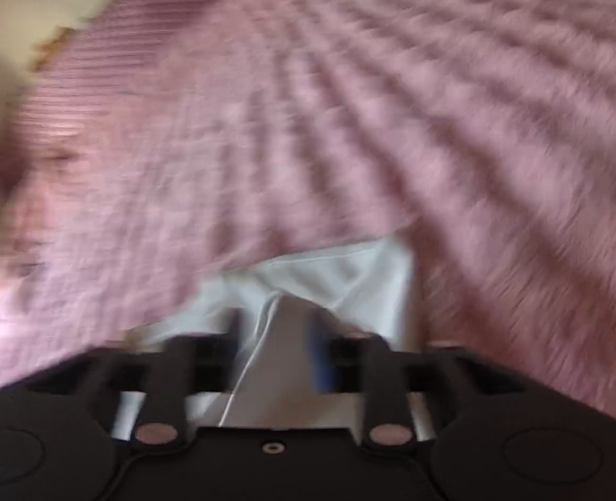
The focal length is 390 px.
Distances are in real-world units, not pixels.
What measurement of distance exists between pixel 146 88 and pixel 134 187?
67.2 centimetres

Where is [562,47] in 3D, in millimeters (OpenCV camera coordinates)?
(246, -182, 275)

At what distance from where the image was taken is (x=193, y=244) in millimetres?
499

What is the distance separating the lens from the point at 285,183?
0.451m

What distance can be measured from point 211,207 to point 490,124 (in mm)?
380

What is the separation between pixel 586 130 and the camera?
221mm

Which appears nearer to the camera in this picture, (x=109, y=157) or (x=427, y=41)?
(x=427, y=41)

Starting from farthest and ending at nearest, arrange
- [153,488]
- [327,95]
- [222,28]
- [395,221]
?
[222,28] → [327,95] → [395,221] → [153,488]

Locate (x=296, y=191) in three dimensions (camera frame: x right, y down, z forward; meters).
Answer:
(-0.013, -0.064, 0.429)

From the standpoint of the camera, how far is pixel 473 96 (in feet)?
1.049

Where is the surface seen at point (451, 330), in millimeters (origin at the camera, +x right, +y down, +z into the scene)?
(90, 51, 232)

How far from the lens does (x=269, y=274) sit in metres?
0.369

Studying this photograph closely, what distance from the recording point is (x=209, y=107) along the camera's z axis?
87.5cm

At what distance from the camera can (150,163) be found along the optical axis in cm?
92.2

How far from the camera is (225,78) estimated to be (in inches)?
37.44

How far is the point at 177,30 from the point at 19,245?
1.123 m

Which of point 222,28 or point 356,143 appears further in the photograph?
point 222,28

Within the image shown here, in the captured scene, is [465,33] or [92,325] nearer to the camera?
[465,33]

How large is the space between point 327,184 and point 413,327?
0.200 meters

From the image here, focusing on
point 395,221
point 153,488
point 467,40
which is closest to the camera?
point 153,488

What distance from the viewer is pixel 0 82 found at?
1.528m

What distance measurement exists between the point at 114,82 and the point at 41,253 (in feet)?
2.705

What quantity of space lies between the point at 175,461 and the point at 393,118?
0.393 meters
